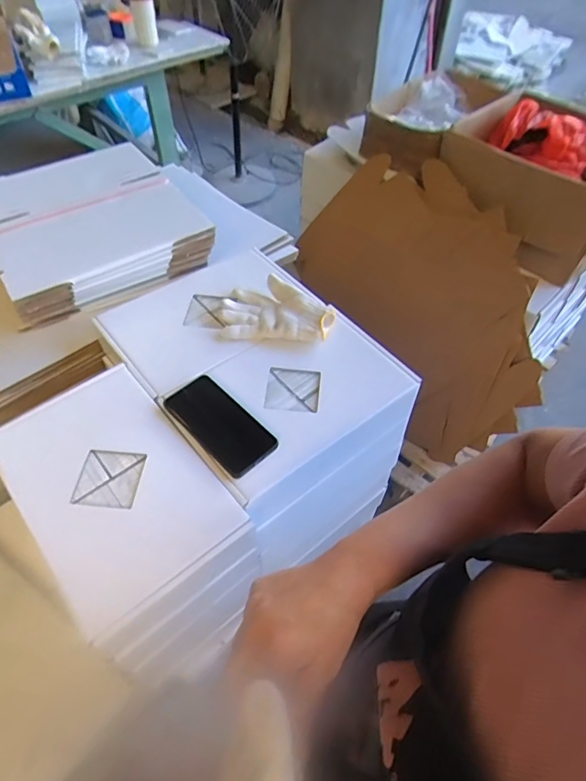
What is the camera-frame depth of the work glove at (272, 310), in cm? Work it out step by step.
Opposite edges: (220, 312), (336, 316)
Actual span across the line of sight ≈ 20.3 cm
Span in pixels = √((336 − 220)² + (316 − 312)²) = 116 px
Focal length ≈ 500 px
Distance from the camera = focal length × actual span / span in pixels = 500 × 20.3 / 116 = 87.5 cm
